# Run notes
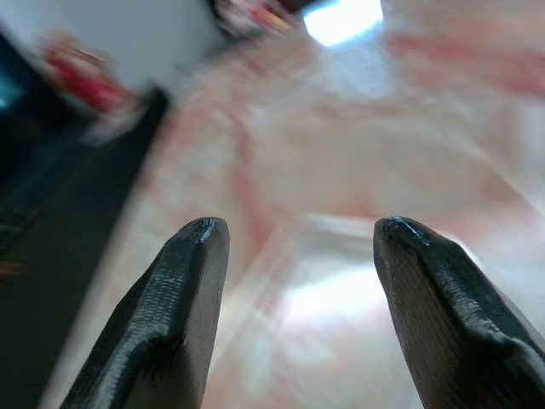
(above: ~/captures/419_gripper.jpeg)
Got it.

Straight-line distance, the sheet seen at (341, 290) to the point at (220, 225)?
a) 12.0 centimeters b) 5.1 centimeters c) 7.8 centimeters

a

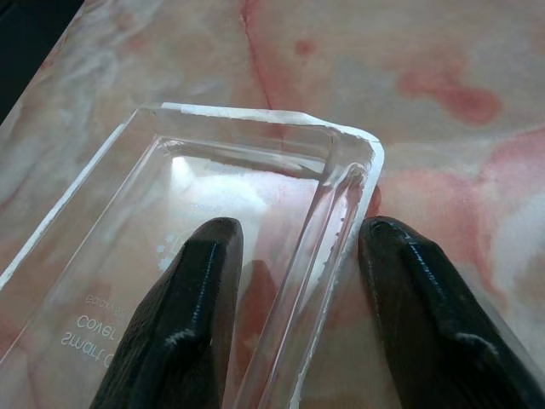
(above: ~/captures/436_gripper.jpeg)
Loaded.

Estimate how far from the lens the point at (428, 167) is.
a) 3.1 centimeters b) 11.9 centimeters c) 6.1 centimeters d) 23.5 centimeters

b

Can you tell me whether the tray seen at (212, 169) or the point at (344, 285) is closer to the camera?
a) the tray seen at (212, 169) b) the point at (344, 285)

b

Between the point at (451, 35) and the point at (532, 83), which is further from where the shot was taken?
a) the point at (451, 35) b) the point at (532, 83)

a

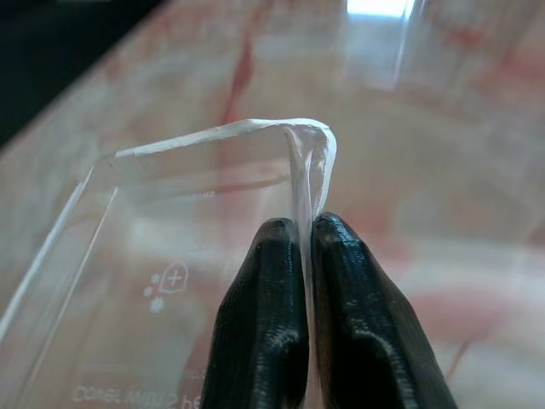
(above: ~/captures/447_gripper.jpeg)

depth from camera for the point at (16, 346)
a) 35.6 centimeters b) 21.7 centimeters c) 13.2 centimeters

c

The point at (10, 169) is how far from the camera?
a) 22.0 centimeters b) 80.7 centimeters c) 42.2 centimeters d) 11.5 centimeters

a

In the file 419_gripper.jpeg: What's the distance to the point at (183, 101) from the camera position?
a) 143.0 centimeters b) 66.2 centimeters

b

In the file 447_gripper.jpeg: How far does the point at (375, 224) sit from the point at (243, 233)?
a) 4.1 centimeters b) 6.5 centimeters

b

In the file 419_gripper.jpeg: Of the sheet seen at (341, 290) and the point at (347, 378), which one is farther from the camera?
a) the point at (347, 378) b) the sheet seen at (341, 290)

b

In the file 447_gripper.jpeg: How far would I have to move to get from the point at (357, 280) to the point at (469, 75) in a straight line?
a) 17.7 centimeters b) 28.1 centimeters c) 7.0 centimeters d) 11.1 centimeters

b

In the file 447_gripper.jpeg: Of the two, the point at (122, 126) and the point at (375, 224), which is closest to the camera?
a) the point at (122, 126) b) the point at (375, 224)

b

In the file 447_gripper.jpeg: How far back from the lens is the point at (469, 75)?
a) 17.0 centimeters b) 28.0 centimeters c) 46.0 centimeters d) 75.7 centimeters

b

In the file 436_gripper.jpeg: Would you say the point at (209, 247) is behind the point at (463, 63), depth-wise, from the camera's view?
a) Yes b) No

b

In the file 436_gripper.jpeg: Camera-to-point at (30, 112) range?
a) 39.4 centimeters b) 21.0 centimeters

b

